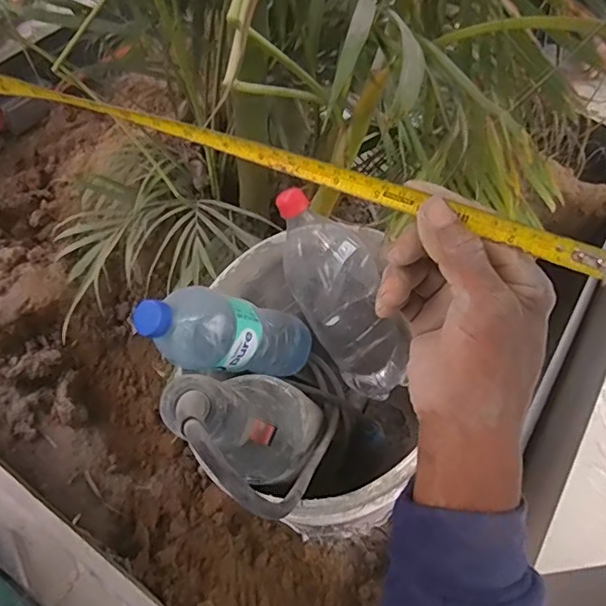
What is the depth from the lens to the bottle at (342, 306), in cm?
62.1
